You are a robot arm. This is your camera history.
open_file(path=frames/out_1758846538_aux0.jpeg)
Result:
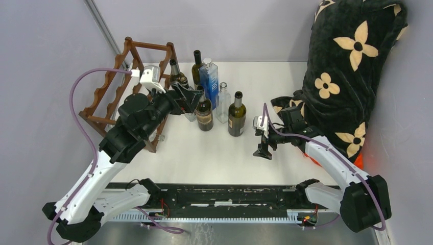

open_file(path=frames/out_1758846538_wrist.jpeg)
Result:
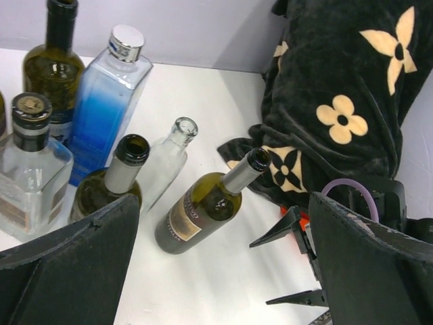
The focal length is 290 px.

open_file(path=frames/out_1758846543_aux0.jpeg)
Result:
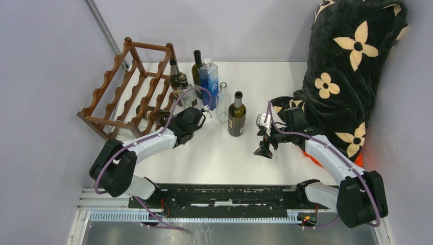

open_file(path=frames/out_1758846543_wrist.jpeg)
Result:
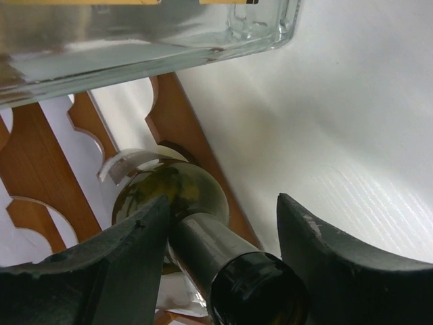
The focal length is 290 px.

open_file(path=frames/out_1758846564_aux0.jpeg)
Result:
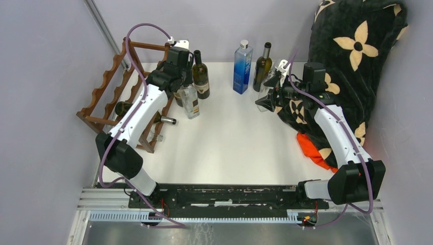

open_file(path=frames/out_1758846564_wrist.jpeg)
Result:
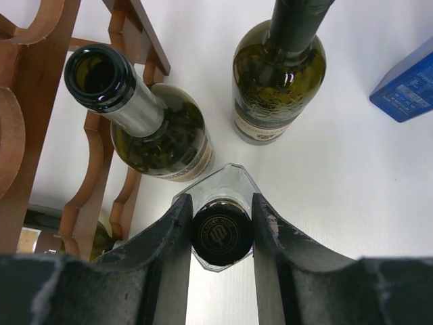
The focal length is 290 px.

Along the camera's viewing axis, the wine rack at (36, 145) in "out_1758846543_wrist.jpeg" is 0.191 m out.
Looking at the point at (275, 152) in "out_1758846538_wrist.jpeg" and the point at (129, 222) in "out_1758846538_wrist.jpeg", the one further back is the point at (275, 152) in "out_1758846538_wrist.jpeg".
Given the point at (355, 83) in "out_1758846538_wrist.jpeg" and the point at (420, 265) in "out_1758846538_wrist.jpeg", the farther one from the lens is the point at (355, 83) in "out_1758846538_wrist.jpeg".
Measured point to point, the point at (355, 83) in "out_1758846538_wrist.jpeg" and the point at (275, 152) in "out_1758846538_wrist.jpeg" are 0.227 m apart.
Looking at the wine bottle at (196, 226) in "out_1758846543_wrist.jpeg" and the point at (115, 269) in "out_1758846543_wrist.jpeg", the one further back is the wine bottle at (196, 226) in "out_1758846543_wrist.jpeg".
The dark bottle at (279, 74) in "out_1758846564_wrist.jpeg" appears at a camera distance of 0.205 m.
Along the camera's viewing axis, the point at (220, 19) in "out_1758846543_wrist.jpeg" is 0.123 m out.
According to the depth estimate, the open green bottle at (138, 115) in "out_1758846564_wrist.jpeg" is 0.160 m from the camera.
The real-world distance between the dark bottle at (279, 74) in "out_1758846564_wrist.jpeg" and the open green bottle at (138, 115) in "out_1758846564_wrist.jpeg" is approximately 0.104 m.
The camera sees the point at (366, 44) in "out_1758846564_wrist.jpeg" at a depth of 0.418 m.
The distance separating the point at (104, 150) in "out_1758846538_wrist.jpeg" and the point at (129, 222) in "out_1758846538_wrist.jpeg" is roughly 0.306 m.
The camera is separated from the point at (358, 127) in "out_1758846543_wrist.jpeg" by 0.161 m.
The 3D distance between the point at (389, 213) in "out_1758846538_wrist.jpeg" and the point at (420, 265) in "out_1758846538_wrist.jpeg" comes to 0.375 m.
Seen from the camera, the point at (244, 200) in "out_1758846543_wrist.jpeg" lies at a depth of 0.260 m.
